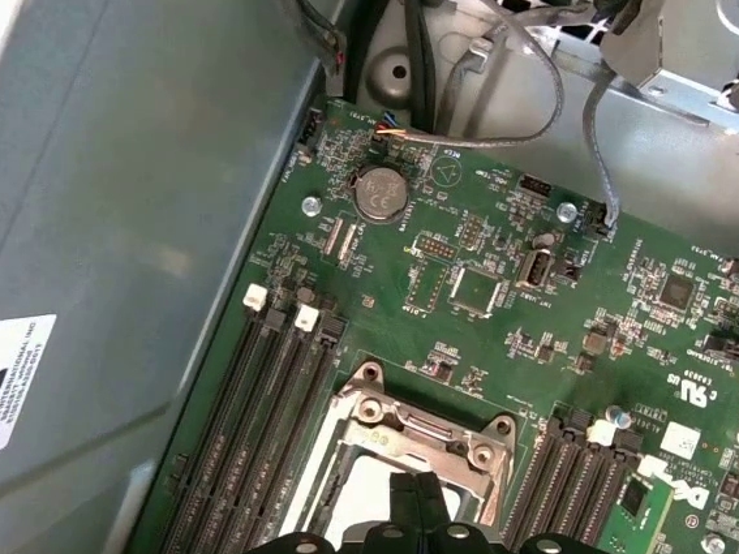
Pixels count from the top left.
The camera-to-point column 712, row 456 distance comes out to 0.195 metres.
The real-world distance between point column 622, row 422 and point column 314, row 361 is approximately 0.118 metres.
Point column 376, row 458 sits 0.195 metres from the camera.
